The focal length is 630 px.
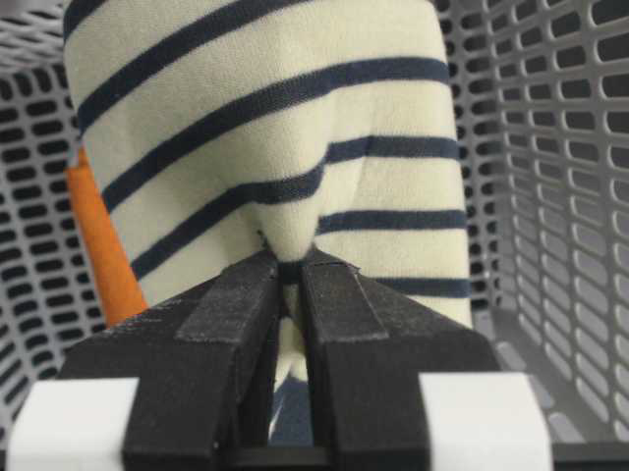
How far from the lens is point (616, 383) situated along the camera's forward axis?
0.989 feet

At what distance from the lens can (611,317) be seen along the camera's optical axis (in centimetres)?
29.8

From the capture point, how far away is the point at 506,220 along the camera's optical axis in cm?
44.7

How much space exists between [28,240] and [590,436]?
1.199 feet

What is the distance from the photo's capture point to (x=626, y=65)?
0.26 m

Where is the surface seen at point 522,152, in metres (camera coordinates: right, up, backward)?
(0.141, 0.051, -0.402)

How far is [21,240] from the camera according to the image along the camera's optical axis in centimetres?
42.5

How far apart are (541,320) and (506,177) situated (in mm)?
102

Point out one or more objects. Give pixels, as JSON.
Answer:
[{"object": "slipper", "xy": [264, 128]}, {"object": "slotted walls", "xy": [550, 147]}]

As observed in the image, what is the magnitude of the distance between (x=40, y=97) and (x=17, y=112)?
22mm

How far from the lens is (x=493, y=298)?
17.71 inches

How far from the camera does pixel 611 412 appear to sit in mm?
309

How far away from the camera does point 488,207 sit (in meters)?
0.46

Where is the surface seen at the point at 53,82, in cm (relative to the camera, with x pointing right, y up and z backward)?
(-16.8, 10.0, -41.9)

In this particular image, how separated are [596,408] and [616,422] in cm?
2.6
